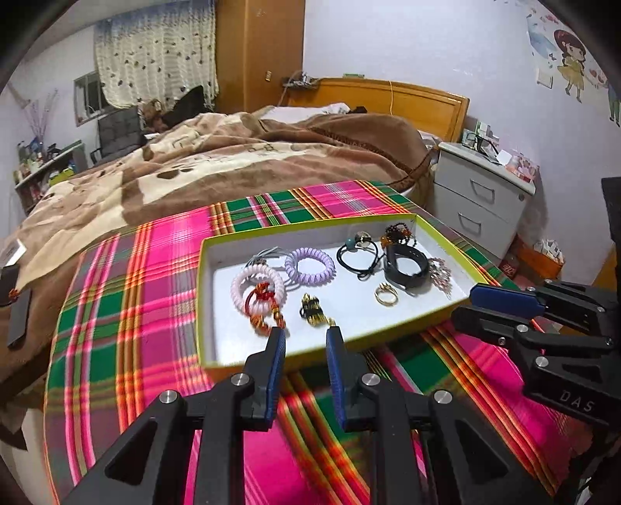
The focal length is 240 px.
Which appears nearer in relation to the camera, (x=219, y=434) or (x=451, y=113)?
(x=219, y=434)

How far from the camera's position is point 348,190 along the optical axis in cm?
42.6

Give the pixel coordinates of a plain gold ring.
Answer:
[386, 297]

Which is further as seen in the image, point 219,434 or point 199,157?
point 199,157

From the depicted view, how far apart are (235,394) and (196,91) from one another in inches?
106.38

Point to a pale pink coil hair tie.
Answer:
(238, 292)

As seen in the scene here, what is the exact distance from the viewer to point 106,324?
0.18 metres

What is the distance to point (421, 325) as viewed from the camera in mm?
190

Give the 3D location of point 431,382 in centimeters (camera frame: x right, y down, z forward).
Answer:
(10.2, 9.2, 16.3)

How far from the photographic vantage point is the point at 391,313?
215mm

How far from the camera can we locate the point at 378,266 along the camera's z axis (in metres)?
0.26

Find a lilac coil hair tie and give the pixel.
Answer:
(309, 267)

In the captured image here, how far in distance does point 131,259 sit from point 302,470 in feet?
1.03

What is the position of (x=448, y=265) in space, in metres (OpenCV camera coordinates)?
(0.177, -0.007, 0.263)

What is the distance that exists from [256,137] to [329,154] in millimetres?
440

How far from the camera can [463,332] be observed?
4.75 inches

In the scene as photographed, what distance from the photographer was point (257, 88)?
1490 mm

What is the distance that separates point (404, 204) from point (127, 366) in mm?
470

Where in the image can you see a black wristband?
[406,268]

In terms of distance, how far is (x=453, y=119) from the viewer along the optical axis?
33.58 inches

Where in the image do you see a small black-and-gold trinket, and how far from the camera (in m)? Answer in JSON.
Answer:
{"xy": [313, 311], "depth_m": 0.204}

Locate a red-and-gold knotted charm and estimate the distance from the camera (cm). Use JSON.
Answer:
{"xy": [264, 311], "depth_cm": 20.5}

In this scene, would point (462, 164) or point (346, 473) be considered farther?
point (462, 164)
